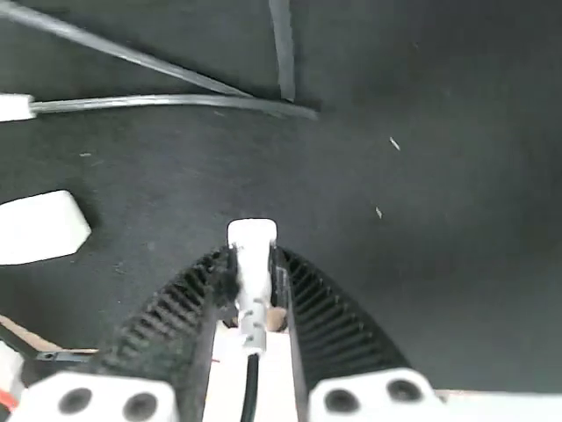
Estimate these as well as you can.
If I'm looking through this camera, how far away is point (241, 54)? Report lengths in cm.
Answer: 16.5 centimeters
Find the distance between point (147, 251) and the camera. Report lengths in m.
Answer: 0.224 meters
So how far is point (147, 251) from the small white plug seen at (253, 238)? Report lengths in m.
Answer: 0.112 meters
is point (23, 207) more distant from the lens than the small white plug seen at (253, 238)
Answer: yes
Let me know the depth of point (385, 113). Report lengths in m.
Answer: 0.174 meters
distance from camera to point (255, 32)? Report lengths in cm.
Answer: 16.0 centimeters
